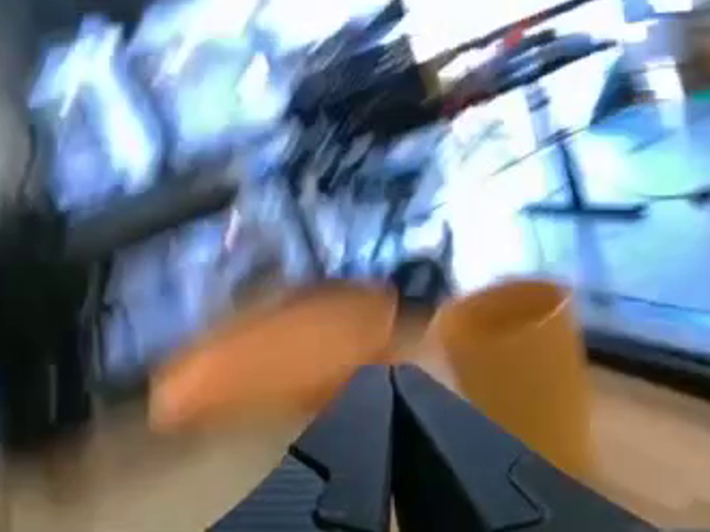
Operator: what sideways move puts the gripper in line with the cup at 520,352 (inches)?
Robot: right by 3.4 inches
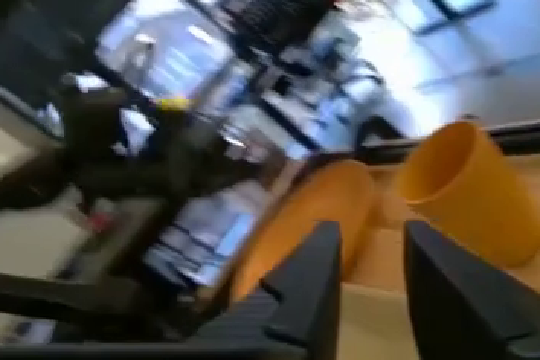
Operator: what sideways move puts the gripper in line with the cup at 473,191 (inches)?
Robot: right by 3.4 inches
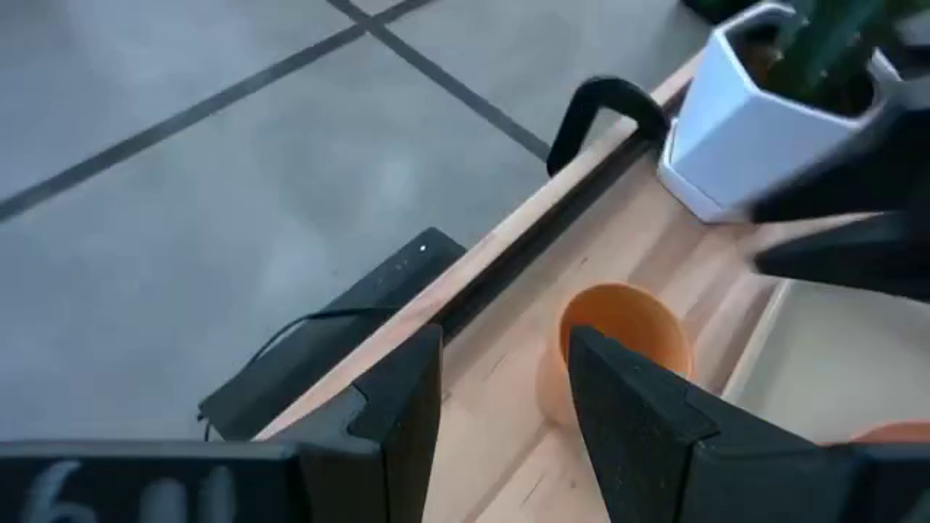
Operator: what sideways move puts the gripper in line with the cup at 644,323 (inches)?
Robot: right by 3.7 inches
